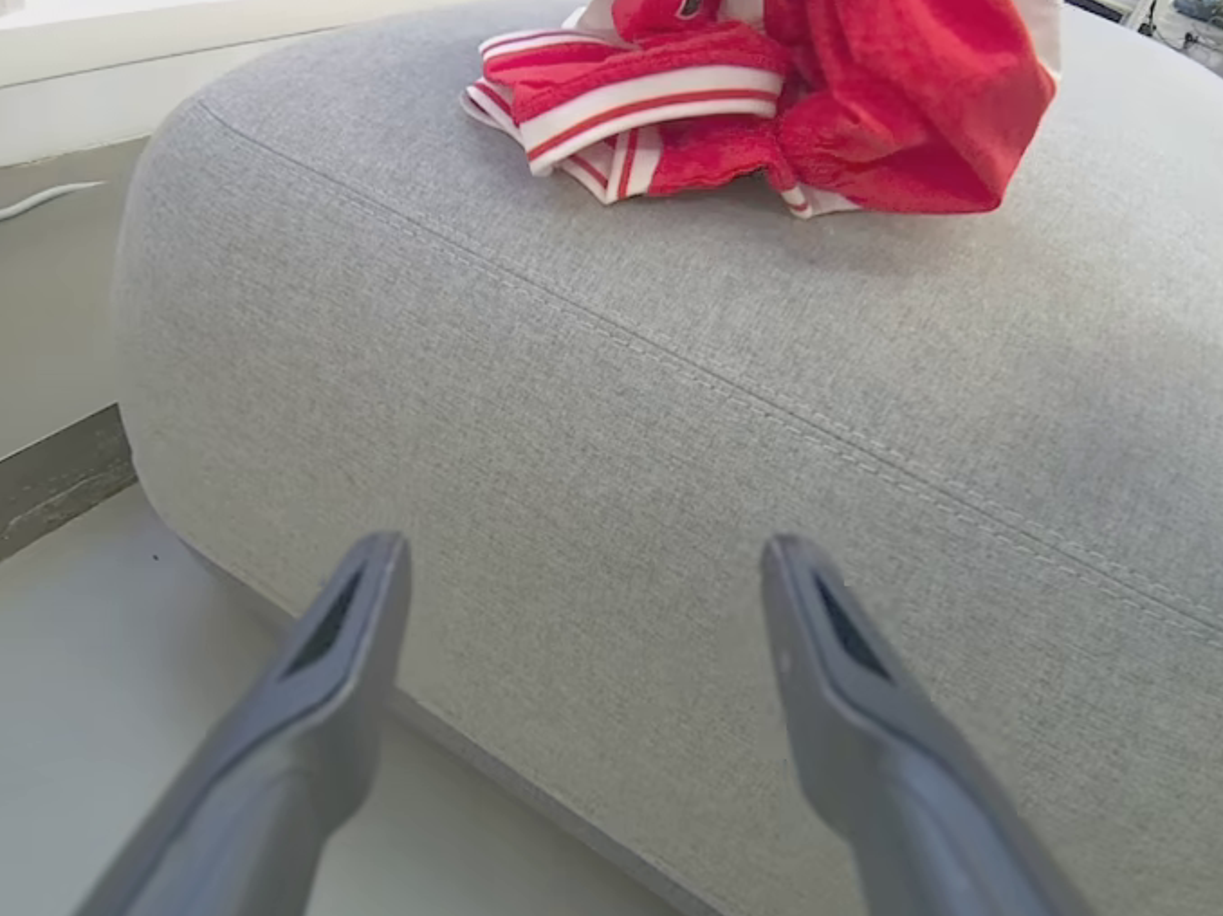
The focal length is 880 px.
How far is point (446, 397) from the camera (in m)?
0.319
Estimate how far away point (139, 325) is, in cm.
39.0
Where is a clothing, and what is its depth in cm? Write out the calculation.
Position in the image: (846, 54)
Opposite edges: (480, 54), (1059, 54)
Size in pixels = 1059 - 480 = 579 px
Physical size ~ 19.9 cm
Distance = focal length * physical size / size in pixels = 880 * 19.9 / 579 = 30.2 cm
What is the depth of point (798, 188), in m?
0.315
